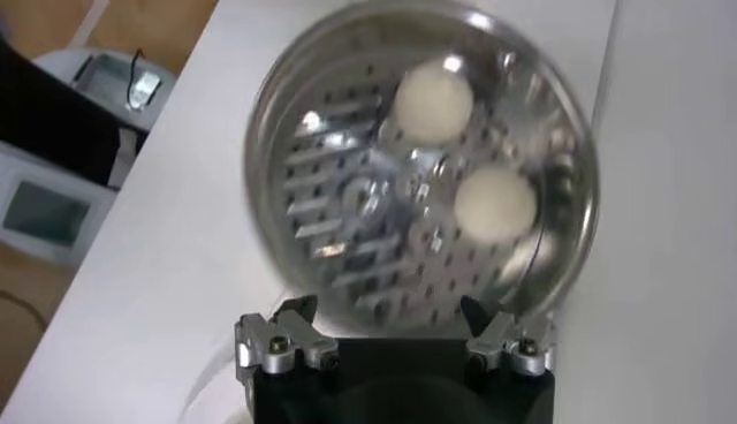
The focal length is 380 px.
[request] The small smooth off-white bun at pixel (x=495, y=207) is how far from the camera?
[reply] 333 mm
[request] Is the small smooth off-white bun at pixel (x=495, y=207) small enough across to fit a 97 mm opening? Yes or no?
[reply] Yes
